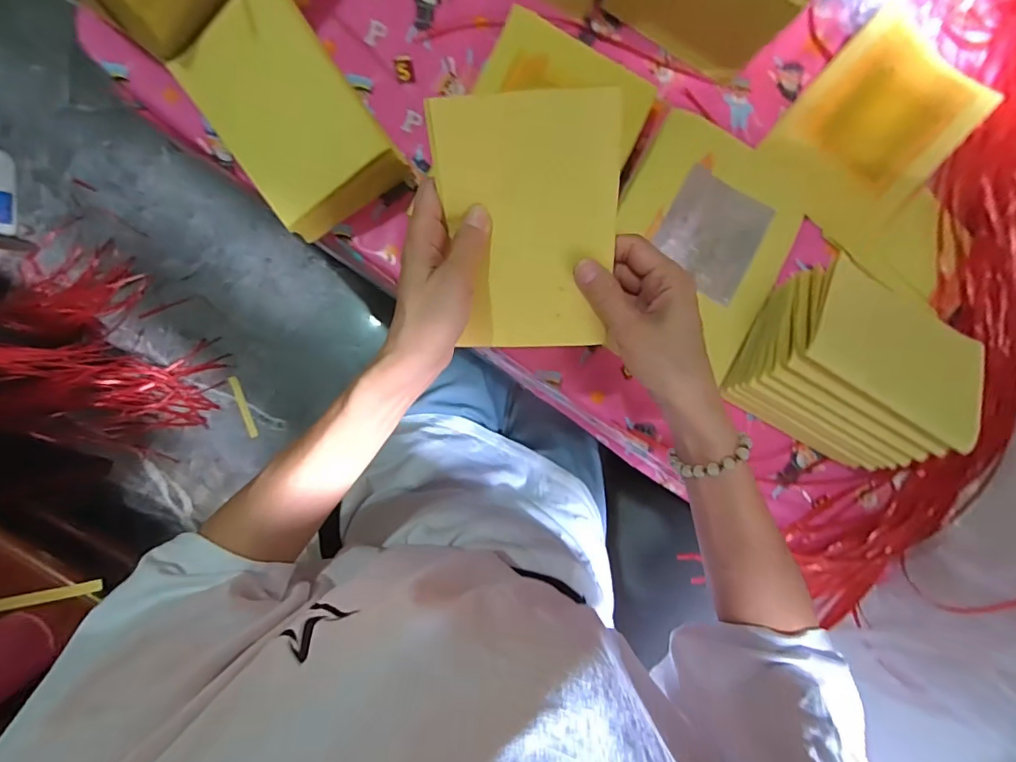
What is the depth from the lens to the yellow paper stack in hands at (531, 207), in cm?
30.9
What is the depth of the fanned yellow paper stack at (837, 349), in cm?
43.0
